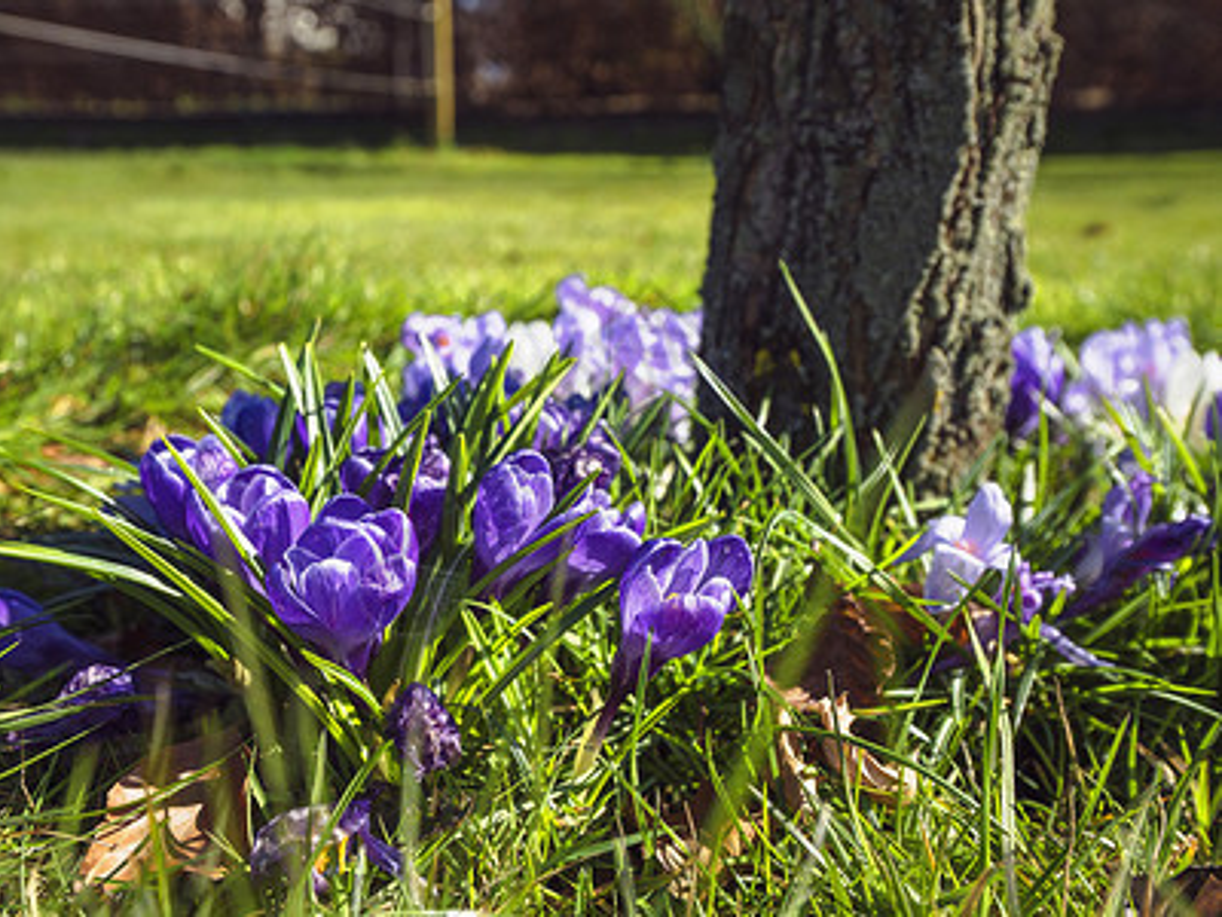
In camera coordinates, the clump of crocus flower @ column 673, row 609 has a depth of 60.0 centimetres.
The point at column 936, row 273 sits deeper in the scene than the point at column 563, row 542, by 17.5 centimetres.
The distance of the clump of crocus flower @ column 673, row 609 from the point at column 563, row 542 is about 6.3 centimetres.
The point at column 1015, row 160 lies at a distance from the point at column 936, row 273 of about 6.5 centimetres.
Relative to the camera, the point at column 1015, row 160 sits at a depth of 82.3 centimetres.
